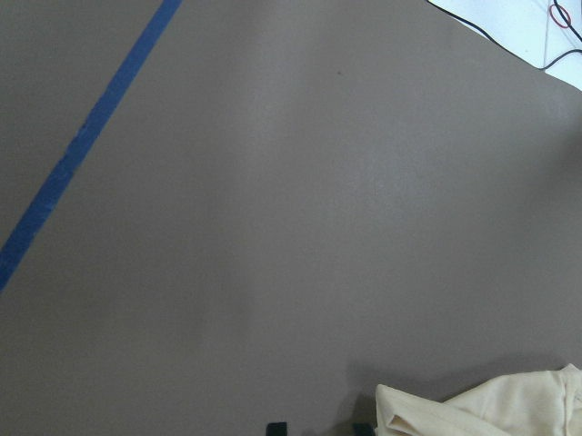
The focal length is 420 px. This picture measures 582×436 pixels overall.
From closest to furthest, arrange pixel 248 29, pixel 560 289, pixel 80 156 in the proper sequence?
pixel 80 156
pixel 248 29
pixel 560 289

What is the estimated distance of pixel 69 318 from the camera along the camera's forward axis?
20.0 cm

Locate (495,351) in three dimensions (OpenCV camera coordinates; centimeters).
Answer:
(13.4, 8.6, 27.7)

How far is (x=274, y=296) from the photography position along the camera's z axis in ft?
0.776

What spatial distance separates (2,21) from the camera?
0.751ft

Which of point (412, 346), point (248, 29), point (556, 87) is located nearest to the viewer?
point (412, 346)

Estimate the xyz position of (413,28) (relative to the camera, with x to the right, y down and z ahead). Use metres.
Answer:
(0.098, -0.155, 0.340)

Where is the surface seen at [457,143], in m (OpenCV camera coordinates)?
(0.126, -0.059, 0.320)

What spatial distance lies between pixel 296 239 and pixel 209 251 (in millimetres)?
52

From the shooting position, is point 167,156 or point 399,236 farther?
point 399,236

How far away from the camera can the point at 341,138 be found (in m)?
0.284

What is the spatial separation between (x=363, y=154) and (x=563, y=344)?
196 millimetres

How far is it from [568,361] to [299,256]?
0.211 m

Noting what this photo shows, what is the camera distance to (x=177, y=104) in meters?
0.250

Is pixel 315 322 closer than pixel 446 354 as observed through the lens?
Yes

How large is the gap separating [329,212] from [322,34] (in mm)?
135

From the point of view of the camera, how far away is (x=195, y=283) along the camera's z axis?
8.83 inches

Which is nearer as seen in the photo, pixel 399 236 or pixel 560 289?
pixel 399 236

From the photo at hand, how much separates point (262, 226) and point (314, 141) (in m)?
0.070

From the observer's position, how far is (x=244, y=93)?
0.881 feet

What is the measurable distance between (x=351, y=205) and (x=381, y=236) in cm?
2.8

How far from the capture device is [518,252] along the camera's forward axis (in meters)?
0.309

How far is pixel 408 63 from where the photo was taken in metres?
0.327
